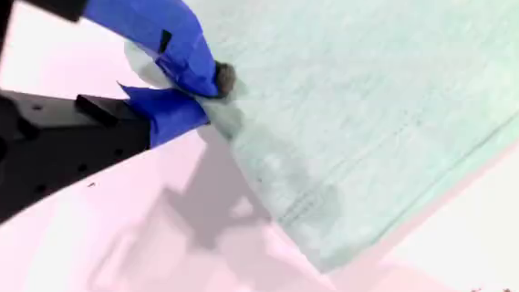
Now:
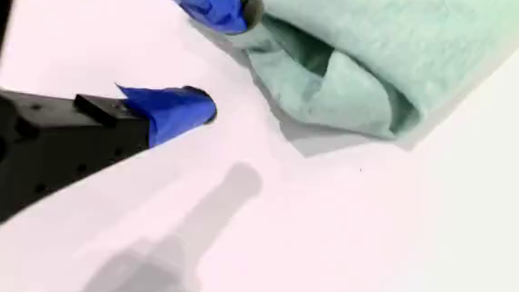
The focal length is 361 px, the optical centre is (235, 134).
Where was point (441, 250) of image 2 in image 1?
[437, 246]
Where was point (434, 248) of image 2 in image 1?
[430, 245]
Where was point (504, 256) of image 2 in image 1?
[503, 247]
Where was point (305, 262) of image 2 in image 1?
[308, 270]
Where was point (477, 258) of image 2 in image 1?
[474, 252]
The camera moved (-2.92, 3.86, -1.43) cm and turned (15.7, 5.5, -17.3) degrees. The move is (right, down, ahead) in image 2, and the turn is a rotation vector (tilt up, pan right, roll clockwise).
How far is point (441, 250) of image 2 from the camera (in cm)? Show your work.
Same point in image 1: (437, 246)
Lens distortion: small
Without the rotation = (437, 246) rotated by (-15.7, -5.5, 17.3) degrees = (360, 418)
Shift in y = 418 - 250 = 168 px
Pixels from centre = 418 - 134 = 284 px
Depth = (focal length · move down - pixels from centre · move ahead) / shift = (361 · 3.86 - 284 · (-1.43)) / 168 = (1393.46 - (-406.12)) / 168 = 1799.58 / 168 = 10.7 cm
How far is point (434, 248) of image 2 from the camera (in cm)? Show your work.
Same point in image 1: (430, 245)
Lens distortion: small
Without the rotation = (430, 245) rotated by (-15.7, -5.5, 17.3) degrees = (353, 414)
Shift in y = 414 - 248 = 166 px
Pixels from centre = 414 - 134 = 280 px
Depth = (focal length · move down - pixels from centre · move ahead) / shift = (361 · 3.86 - 280 · (-1.43)) / 166 = (1393.46 - (-400.4)) / 166 = 1793.86 / 166 = 10.8 cm
